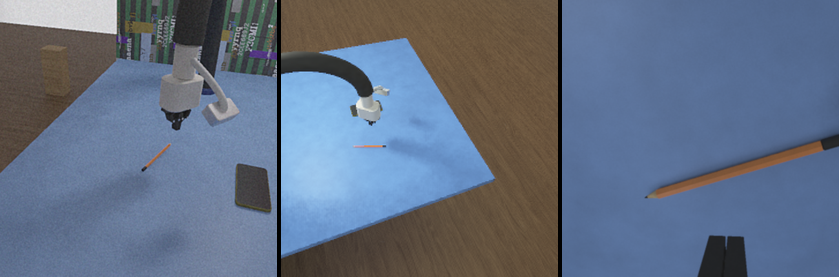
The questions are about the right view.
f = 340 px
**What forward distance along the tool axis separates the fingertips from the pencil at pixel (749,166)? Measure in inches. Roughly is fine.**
Approximately 4in

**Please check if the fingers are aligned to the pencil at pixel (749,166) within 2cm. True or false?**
False

